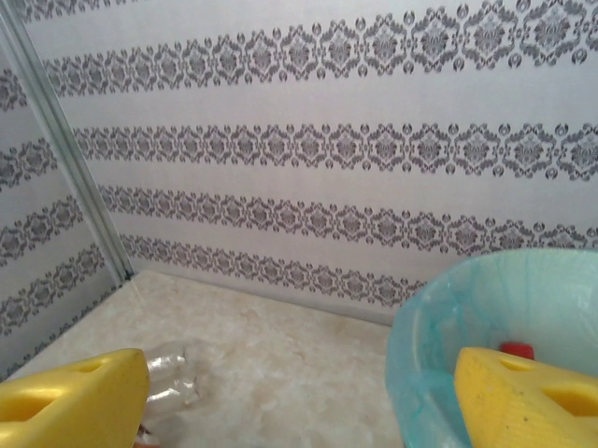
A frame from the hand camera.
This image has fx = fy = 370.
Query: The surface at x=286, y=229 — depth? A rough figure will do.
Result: In camera coordinates, the surface at x=286, y=229 has a depth of 27 inches.
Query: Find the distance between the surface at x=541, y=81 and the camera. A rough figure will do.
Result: The surface at x=541, y=81 lies at roughly 16 inches from the camera.
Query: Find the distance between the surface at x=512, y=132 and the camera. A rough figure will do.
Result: The z-distance from the camera to the surface at x=512, y=132 is 18 inches.
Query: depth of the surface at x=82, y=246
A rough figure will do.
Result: Along the camera's viewing axis, the surface at x=82, y=246 is 34 inches out.
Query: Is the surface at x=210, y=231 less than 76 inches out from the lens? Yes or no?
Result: Yes
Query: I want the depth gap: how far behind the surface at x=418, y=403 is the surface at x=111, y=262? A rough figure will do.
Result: From the camera, the surface at x=111, y=262 is more distant than the surface at x=418, y=403 by 28 inches.
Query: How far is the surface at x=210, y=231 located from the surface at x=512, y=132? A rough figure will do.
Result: The 3D distance between the surface at x=210, y=231 and the surface at x=512, y=132 comes to 22 inches.
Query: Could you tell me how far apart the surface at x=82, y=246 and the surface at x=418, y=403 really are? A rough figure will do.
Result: The estimated distance from the surface at x=418, y=403 to the surface at x=82, y=246 is 34 inches.
